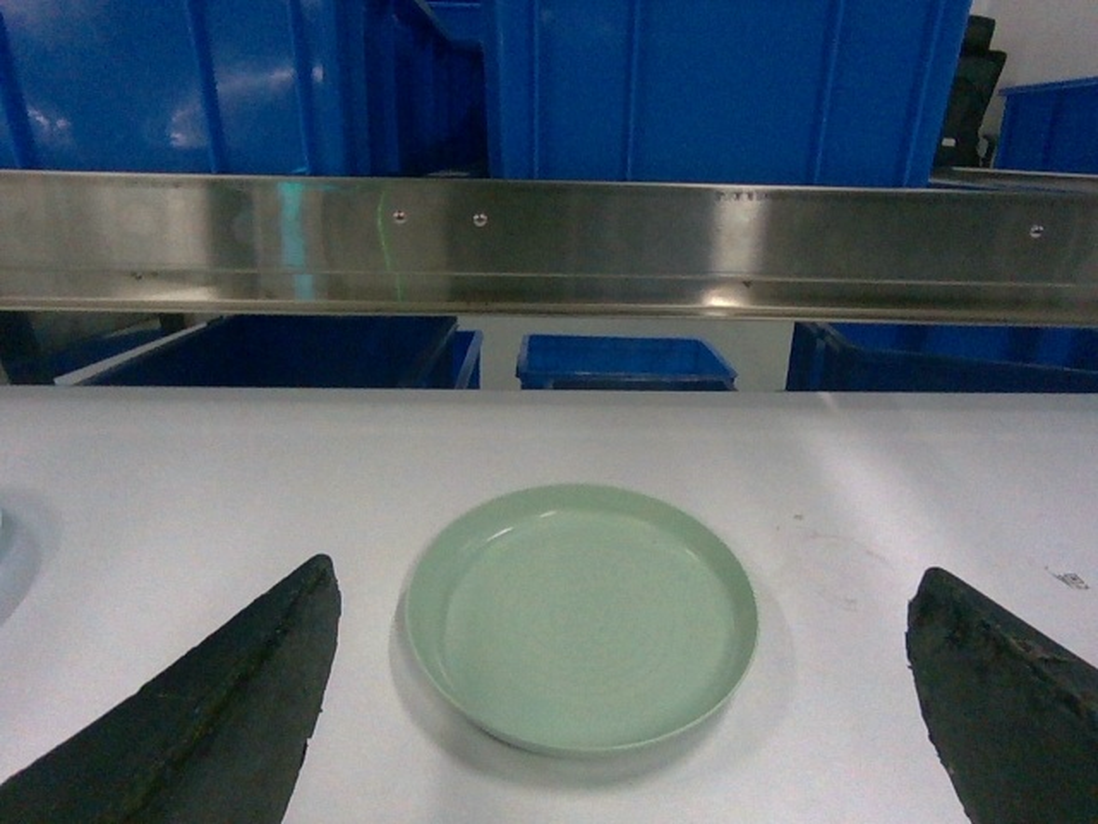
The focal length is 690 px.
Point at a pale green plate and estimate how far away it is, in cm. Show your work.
Pixel: (585, 608)
Opposite edges: (402, 620), (759, 620)
Span in pixels = 759 - 402 = 357 px
Real span ≈ 18.2 cm
Distance from the camera = focal length · real span / span in pixels = 690 · 18.2 / 357 = 35.2 cm
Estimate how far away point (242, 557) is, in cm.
41.2
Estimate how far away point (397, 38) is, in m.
0.55
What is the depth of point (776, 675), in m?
0.34
